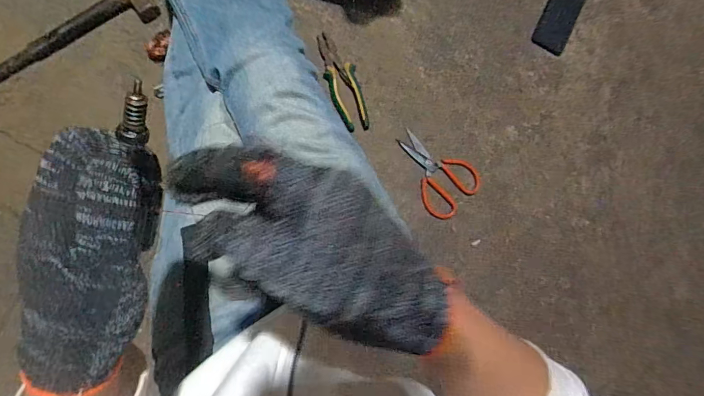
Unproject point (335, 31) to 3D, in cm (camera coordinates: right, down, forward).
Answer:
(-3.2, -32.3, 77.1)

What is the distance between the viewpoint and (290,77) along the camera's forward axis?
486 mm

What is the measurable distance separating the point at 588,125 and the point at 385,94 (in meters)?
0.42

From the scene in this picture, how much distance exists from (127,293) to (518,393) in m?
0.26

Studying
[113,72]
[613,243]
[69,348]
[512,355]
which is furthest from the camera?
[613,243]

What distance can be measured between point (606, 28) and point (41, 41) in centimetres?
104.8

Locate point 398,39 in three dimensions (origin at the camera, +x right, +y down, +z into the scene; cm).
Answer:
(9.1, -31.1, 77.9)

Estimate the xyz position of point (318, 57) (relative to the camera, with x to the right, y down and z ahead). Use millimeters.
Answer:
(-65, -269, 760)

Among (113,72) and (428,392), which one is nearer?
(428,392)

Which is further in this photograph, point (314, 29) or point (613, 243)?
point (613, 243)

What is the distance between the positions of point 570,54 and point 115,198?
865mm

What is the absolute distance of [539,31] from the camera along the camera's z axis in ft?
2.58

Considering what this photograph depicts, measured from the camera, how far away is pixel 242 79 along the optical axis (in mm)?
505

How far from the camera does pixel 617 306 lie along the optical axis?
805 mm

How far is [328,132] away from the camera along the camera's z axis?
0.50 metres

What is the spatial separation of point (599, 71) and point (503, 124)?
215 mm

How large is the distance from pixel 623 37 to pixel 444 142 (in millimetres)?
395

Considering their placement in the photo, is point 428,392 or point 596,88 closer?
point 428,392

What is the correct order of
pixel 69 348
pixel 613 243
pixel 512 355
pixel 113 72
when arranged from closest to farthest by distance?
1. pixel 69 348
2. pixel 512 355
3. pixel 113 72
4. pixel 613 243

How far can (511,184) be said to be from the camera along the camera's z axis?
0.80m

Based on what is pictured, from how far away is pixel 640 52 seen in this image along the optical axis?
77.6cm

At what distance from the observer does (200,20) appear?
56.3 cm

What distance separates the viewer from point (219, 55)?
1.714 ft
